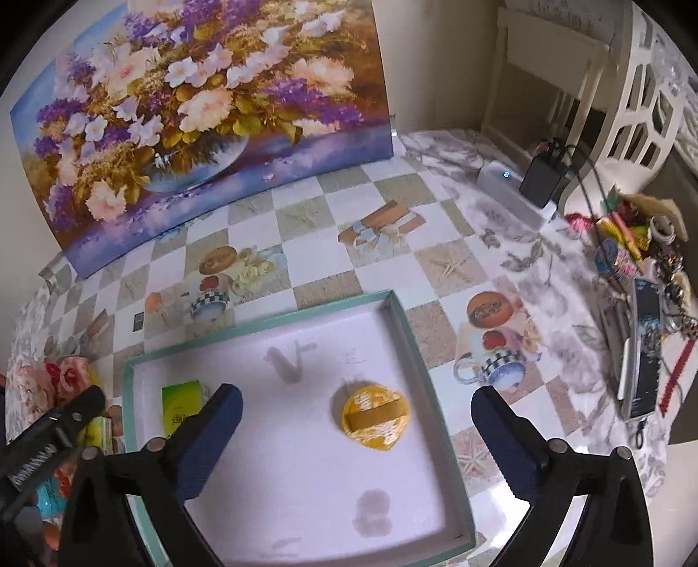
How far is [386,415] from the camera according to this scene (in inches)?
7.43

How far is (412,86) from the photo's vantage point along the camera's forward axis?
38.2 centimetres

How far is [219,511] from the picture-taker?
16.2 cm

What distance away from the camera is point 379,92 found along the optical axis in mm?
316

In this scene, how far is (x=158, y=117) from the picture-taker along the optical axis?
0.817ft

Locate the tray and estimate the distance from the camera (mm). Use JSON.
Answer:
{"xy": [412, 344], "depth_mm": 213}

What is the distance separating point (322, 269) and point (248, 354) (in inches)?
4.51

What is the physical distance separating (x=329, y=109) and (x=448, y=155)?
20.1cm

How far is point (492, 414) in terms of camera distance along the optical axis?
0.080 metres

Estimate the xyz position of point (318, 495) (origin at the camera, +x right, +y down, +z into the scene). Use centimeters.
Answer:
(-2.6, 16.9, 17.3)

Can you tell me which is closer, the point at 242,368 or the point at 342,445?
the point at 342,445

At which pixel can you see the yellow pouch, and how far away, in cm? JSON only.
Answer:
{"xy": [375, 418], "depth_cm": 18.9}

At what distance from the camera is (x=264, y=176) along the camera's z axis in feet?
1.164

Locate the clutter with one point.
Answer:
(631,269)

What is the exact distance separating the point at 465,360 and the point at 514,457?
174 millimetres

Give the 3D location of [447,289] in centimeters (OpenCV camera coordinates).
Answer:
(10.0, 0.5, 26.6)

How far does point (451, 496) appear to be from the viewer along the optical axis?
160 millimetres

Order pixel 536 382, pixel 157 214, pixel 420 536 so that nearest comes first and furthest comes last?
pixel 420 536, pixel 536 382, pixel 157 214

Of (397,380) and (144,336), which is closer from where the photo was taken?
(397,380)

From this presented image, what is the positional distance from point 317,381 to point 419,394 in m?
0.087
